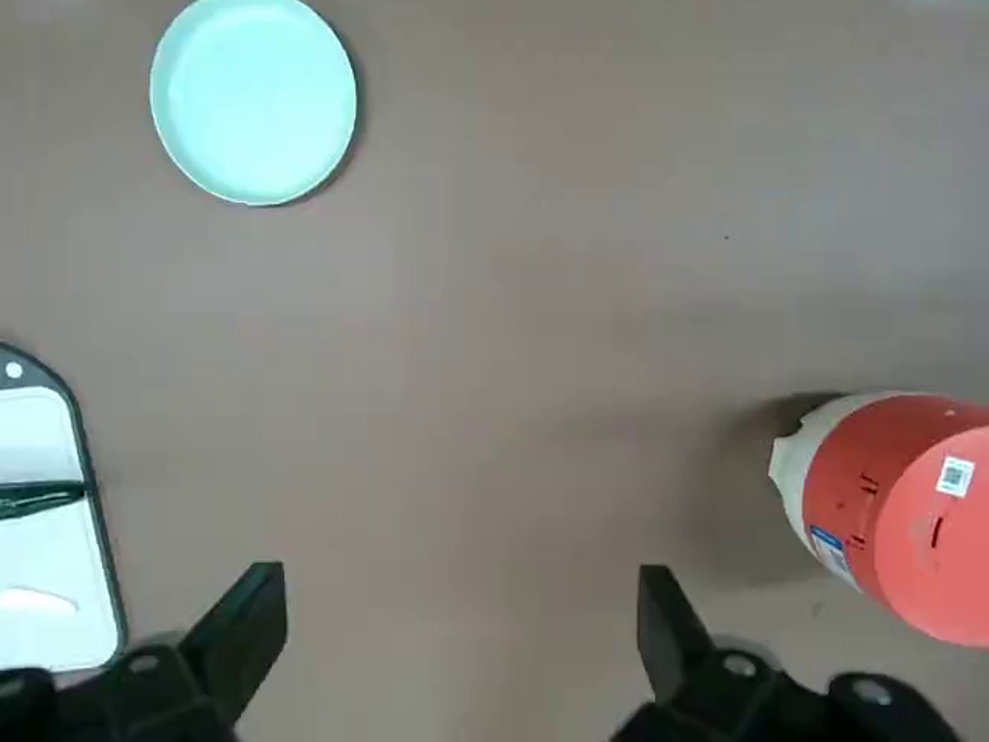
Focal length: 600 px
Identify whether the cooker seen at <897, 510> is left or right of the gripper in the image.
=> right
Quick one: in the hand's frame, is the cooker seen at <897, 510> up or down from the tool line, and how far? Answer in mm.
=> down: 75 mm
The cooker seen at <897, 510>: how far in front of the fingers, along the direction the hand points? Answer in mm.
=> 260 mm
